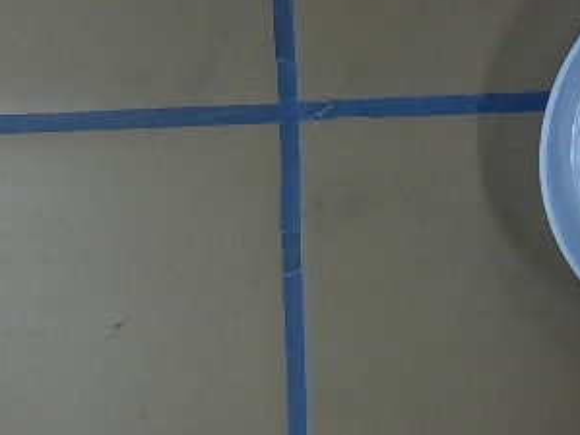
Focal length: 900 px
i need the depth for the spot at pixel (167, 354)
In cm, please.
about 48.5 cm
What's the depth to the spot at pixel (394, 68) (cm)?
about 45.8 cm
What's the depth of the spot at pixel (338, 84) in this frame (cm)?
about 45.8 cm
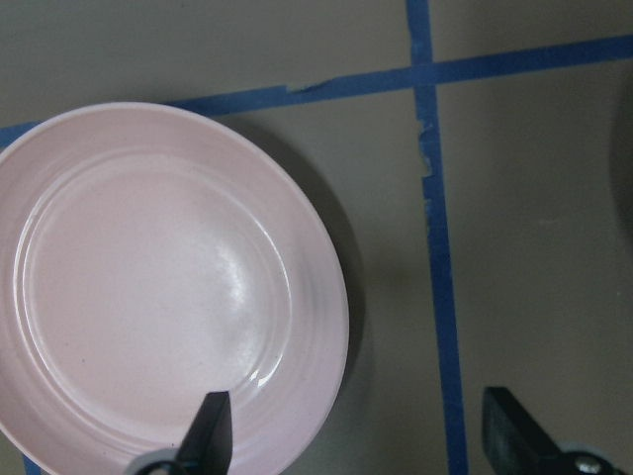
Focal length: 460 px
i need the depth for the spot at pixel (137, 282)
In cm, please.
about 24.2 cm
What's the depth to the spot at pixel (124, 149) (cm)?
about 22.9 cm
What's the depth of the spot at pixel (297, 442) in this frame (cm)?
about 22.4 cm
